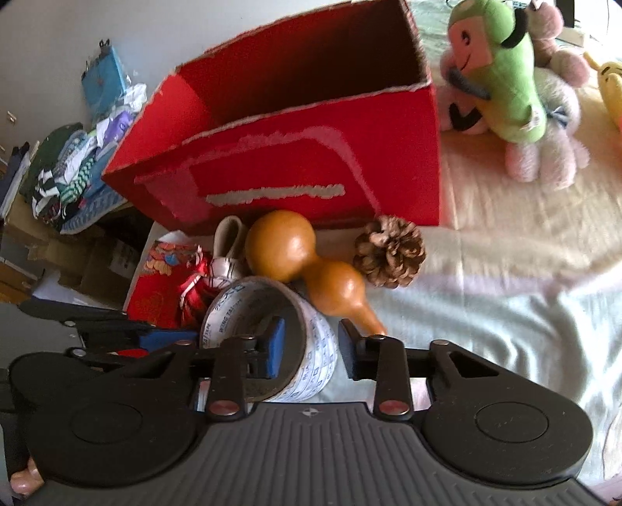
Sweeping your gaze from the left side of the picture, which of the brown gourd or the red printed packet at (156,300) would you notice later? The brown gourd.
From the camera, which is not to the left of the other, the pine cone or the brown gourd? The pine cone.
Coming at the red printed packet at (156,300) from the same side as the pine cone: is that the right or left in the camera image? Right.
